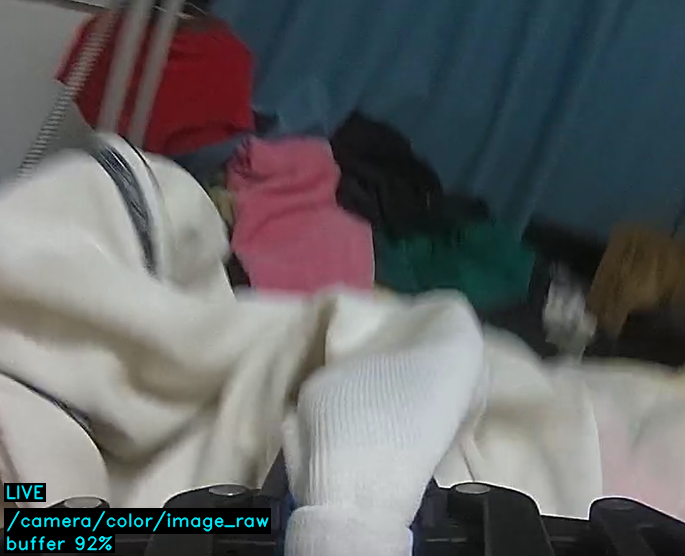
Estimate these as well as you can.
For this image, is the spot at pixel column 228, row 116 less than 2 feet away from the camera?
no
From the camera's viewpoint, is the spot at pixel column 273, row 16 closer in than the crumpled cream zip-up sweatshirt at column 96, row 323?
no
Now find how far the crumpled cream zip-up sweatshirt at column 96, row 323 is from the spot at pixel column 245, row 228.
about 3.6 feet
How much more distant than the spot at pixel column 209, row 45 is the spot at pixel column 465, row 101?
about 1.6 feet
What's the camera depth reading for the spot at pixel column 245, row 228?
about 4.3 feet
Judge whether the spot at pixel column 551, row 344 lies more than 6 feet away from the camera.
no
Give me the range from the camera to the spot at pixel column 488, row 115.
about 5.8 feet
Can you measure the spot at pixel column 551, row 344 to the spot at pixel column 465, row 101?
about 2.3 feet
